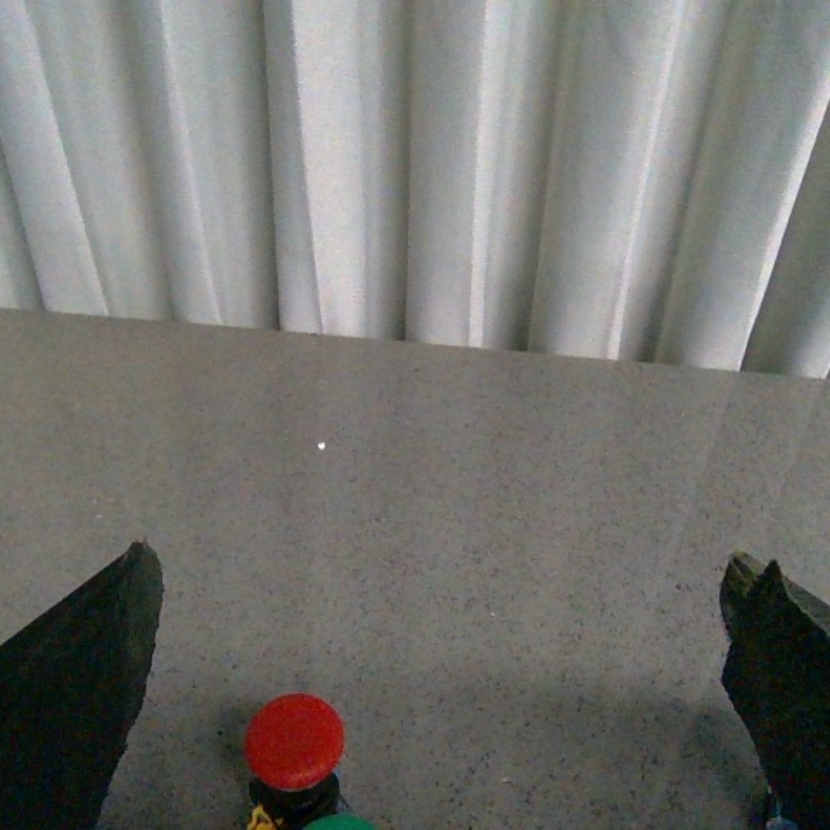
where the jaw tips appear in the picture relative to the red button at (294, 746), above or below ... above
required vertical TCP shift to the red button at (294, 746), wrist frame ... 16 centimeters down
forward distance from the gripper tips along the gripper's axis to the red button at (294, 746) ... 8 centimeters
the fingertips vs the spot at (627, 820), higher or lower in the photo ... higher
